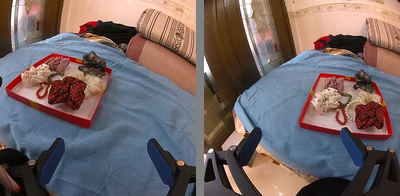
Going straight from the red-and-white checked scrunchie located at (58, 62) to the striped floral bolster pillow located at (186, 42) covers 69.8 cm.
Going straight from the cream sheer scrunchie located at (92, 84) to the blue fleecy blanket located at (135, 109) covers 14.3 cm.
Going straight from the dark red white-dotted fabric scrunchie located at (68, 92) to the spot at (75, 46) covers 49.3 cm.
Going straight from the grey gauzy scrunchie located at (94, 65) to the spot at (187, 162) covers 41.5 cm.
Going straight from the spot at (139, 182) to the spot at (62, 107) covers 23.2 cm.
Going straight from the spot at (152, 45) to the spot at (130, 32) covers 23.1 cm.
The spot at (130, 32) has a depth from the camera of 71.1 cm.
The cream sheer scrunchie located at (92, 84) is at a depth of 29.8 cm.
